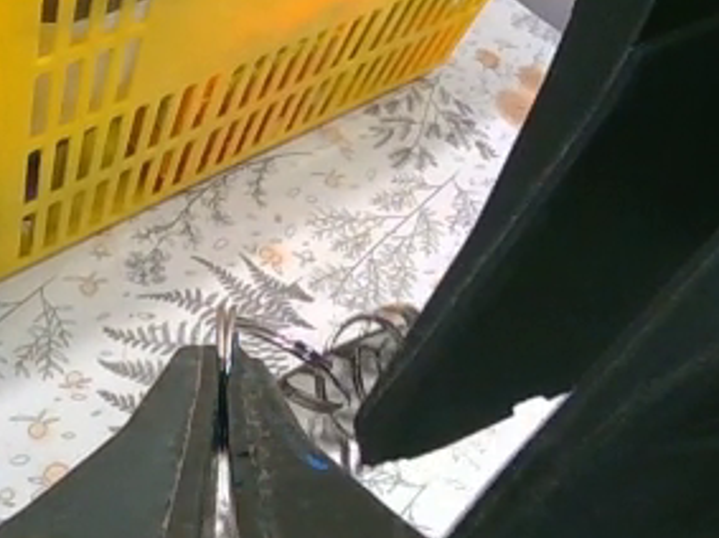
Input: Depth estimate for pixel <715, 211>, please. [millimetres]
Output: About 165 millimetres.
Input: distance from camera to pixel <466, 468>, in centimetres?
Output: About 52.3 centimetres.
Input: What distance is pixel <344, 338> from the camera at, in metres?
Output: About 0.550 metres.
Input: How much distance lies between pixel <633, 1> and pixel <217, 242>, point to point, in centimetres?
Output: About 43.6 centimetres.
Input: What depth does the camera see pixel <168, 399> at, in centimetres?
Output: About 11.9 centimetres.
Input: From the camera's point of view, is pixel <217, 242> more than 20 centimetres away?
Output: Yes.
